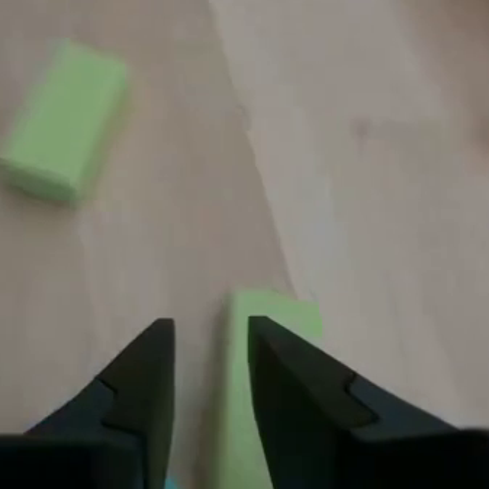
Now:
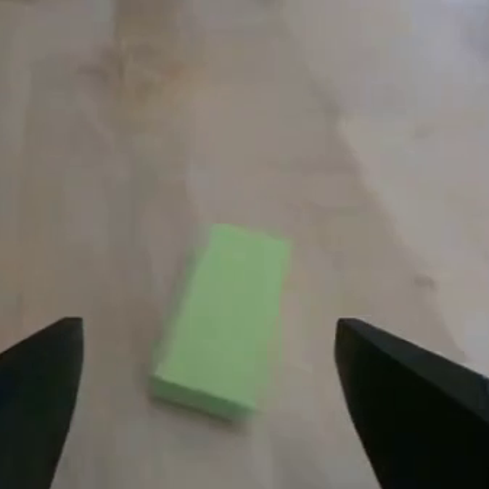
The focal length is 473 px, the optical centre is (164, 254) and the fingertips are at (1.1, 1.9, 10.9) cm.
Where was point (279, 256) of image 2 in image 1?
[116, 74]
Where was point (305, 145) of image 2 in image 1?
out of view
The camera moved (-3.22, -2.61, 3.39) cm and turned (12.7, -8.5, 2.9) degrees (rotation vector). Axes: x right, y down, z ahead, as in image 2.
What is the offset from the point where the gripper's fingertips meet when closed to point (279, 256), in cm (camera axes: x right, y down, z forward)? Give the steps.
In image 1: (116, 74)
Lens distortion: small
With the camera's turn undone = (116, 74) rotated by (-12.7, 8.5, -2.9) degrees = (181, 188)
Parallax in x = 181 - 279 = -98 px
Pixels from centre = 181 - 164 = 17 px
Depth = (focal length · move right - pixels from centre · move ahead) / parallax = (473 · (-3.22) - 17 · 3.39) / (-98) = (-1523.06 - 57.63) / (-98) = -1580.69 / (-98) = 16.1 cm
Right of the camera = (x - centre x) · depth / focal length = (279 - 164) · 16.1 / 473 = 3.9 cm
Down from the camera = (y - centre y) · depth / focal length = (256 - 254) · 16.1 / 473 = 0.1 cm
From the fingertips = (right, down, depth) - fingertips = (3.9, 0.1, 16.1) - (1.1, 1.9, 10.9) = (2.8, -1.8, 5.2) cm
If I closed now, would that point be between the fingertips? no
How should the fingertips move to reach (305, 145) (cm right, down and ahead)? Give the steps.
In image 1: out of view, so can't triangulate
Depth ≈ 20.7 cm
Right of the camera = (x - centre x) · depth / focal length = (305 - 164) · 20.7 / 473 = 6.2 cm
Down from the camera = (y - centre y) · depth / focal length = (145 - 254) · 20.7 / 473 = -4.8 cm
From the fingertips = (right, down, depth) - fingertips = (6.2, -4.8, 20.7) - (1.1, 1.9, 10.9) = (5.1, -6.7, 9.8) cm
If I closed now, would that point be between the fingertips? no
